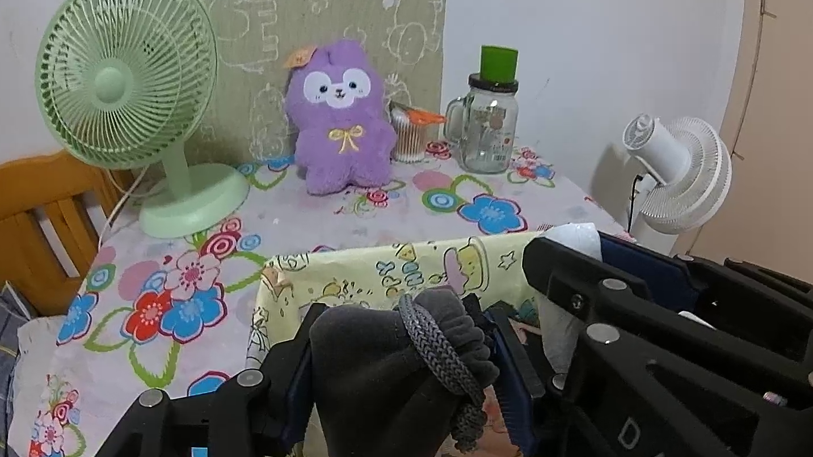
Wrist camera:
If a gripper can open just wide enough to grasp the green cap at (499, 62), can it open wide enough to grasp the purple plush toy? no
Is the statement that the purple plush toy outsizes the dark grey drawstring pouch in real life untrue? no
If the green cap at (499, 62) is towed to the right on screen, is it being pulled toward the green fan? no
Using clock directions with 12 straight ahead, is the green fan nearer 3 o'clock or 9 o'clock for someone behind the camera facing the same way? 9 o'clock
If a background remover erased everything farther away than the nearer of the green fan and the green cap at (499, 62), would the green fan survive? yes
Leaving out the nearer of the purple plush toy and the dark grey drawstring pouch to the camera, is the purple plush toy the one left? yes
